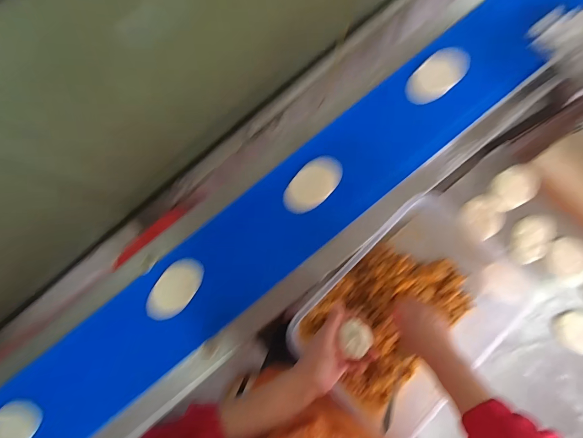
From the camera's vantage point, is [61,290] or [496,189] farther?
[61,290]

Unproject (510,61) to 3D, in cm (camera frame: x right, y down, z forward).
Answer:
(47.2, -34.1, 65.6)

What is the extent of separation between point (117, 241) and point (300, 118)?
0.870 meters

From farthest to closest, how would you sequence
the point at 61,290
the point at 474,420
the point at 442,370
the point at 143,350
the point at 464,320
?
the point at 61,290
the point at 143,350
the point at 464,320
the point at 442,370
the point at 474,420

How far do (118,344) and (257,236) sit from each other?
0.466 meters

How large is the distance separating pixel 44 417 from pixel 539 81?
1.335 m

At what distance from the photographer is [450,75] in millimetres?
676

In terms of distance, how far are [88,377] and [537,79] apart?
1.255 meters

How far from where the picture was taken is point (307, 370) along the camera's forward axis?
1.451 feet

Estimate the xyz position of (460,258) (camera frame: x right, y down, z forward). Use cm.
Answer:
(36.8, 8.6, 66.2)

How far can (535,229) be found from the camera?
65.8cm

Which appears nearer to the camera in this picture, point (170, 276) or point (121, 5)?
point (170, 276)

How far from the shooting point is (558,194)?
2.169 feet

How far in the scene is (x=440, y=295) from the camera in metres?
0.638

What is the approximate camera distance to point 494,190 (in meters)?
0.681

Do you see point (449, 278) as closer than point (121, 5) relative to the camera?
Yes

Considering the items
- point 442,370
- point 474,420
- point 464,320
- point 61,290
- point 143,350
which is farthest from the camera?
point 61,290

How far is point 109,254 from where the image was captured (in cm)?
124.9

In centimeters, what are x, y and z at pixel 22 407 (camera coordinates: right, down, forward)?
(-58.6, 41.1, 66.2)

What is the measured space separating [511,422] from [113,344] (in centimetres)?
85.6

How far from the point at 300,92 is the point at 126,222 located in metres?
0.868

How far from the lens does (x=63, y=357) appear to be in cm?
71.7

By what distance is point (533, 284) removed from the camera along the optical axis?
2.167ft
